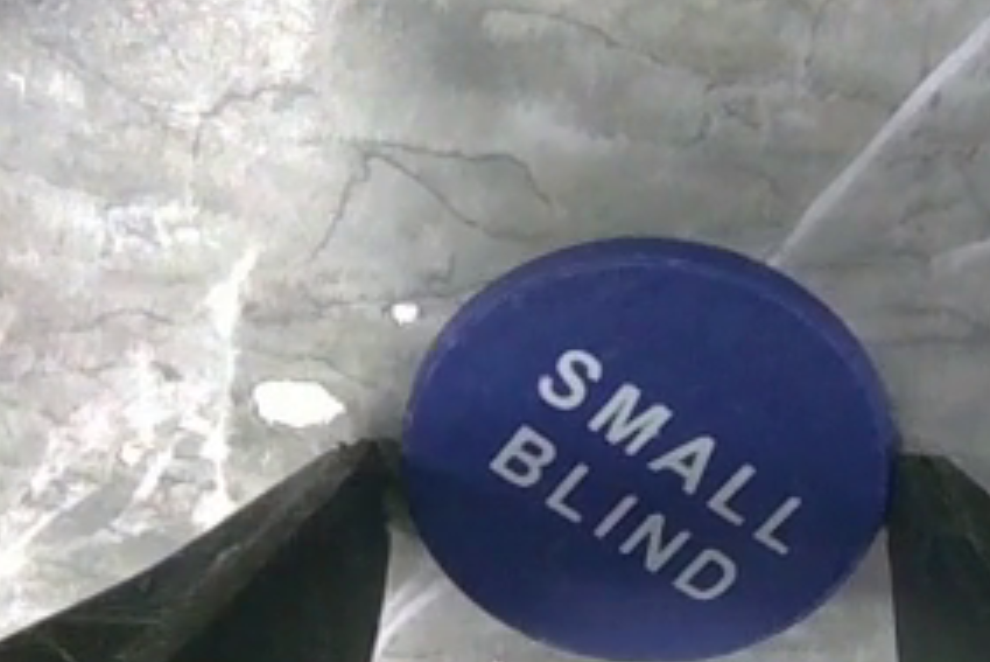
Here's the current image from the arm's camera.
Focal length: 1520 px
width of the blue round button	0.047 m
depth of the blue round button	0.145 m
